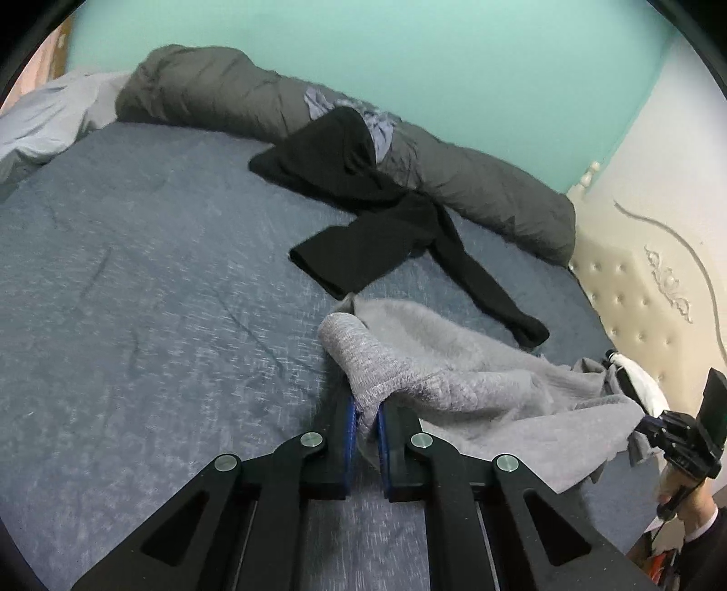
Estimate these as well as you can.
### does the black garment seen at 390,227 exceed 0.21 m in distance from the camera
Yes

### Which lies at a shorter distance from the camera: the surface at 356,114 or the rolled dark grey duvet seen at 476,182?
surface at 356,114

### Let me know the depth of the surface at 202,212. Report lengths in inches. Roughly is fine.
16

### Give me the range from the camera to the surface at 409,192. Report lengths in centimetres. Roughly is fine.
57

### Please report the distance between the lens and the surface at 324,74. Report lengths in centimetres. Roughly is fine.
73

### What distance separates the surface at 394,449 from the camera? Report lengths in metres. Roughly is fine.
0.07

